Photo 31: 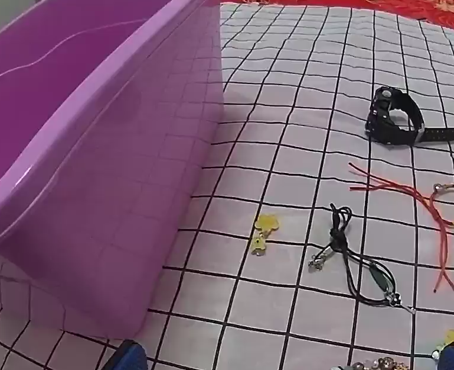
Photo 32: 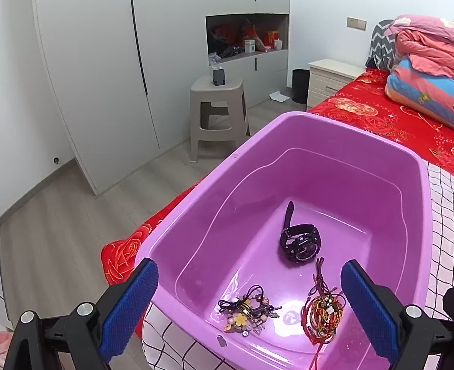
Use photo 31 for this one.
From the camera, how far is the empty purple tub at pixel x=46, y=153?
5.0 in.
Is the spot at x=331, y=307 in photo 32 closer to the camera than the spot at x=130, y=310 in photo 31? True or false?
False.
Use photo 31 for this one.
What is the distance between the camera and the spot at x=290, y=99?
17.1 in.
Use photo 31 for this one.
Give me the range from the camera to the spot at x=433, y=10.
26.6 in.
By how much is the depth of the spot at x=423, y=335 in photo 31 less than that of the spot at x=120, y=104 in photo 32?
38.3 in.
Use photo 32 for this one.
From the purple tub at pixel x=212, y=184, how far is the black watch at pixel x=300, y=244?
7.2 in.
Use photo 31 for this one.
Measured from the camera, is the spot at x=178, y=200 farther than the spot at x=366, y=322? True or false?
True.
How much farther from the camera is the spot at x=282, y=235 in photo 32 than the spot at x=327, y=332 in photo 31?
5.9 in.
